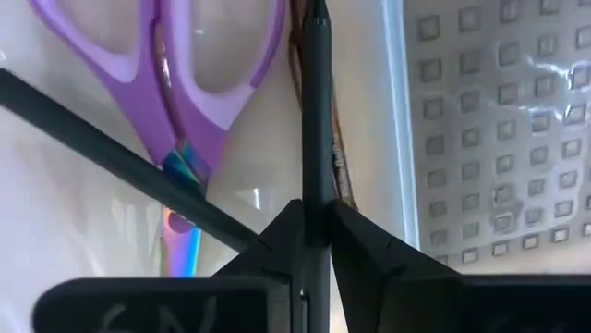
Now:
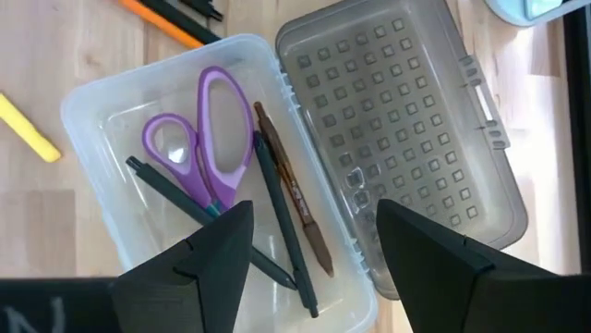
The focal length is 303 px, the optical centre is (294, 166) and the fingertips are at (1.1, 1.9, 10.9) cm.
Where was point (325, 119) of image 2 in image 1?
[421, 24]
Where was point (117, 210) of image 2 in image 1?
out of view
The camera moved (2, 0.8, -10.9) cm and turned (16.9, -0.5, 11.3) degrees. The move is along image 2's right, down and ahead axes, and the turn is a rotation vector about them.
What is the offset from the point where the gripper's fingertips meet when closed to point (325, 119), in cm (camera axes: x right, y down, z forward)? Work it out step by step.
Match in image 1: (421, 24)
Lens distortion: small
With the camera's turn undone = (421, 24) rotated by (-16.9, 0.5, -11.3) degrees = (393, 102)
Disparity in x = 393 - 325 = 68 px
Pixels from centre = 393 - 294 = 99 px
Depth = (focal length × move right - pixels from centre × move ahead) / disparity = (303 × 2 - 99 × (-10.9)) / 68 = (606 - (-1079.1)) / 68 = 1685.1 / 68 = 24.8 cm
Right of the camera = (x - centre x) × depth / focal length = (325 - 294) × 24.8 / 303 = 2.5 cm
Down from the camera = (y - centre y) × depth / focal length = (119 - 166) × 24.8 / 303 = -3.8 cm
Offset = (right, down, depth) - fingertips = (2.5, -3.8, 24.8) - (1.1, 1.9, 10.9) = (1.4, -5.7, 13.9) cm
Would the fingertips close on that exact spot? no
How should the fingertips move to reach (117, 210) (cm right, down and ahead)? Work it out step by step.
Match in image 1: out of view, so can't triangulate
Estimated depth ≈ 19.1 cm
Right of the camera = (x - centre x) × depth / focal length = (117 - 294) × 19.1 / 303 = -11.2 cm
Down from the camera = (y - centre y) × depth / focal length = (210 - 166) × 19.1 / 303 = 2.8 cm
Offset = (right, down, depth) - fingertips = (-11.2, 2.8, 19.1) - (1.1, 1.9, 10.9) = (-12.3, 0.9, 8.2) cm
Would the fingertips close on that exact spot? no
